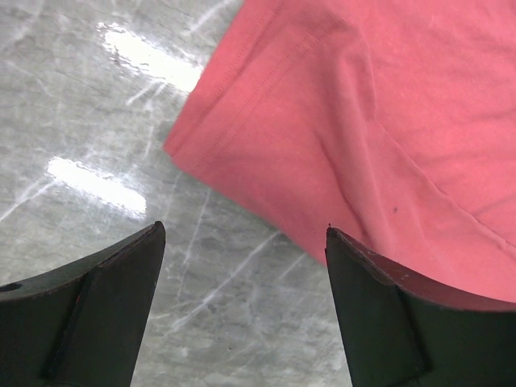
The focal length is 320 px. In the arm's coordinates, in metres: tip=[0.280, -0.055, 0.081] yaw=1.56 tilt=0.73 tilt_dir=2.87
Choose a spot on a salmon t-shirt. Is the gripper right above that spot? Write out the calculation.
Salmon t-shirt: at (359, 116)
Going straight down, the gripper lands at: (225, 202)
Error right in the image ~ 0.095 m
Error up in the image ~ 0.061 m
Image right, in the arm's axes = (cos(yaw), sin(yaw)) = (cos(1.56), sin(1.56)) = (0.011, 1.000)
Image up, in the arm's axes = (-sin(yaw), cos(yaw)) = (-1.000, 0.011)
Move = error right * image right + error up * image up = 0.095 * (0.011, 1.000) + 0.061 * (-1.000, 0.011) = (-0.060, 0.096) m
Goal = tip + move = (0.280, -0.055) + (-0.060, 0.096) = (0.220, 0.041) m
Distance to move = sqrt((-0.060)**2 + 0.096**2) = 0.113 m
Lined up (within 0.02 m)? 0.113 >= 0.02, so no
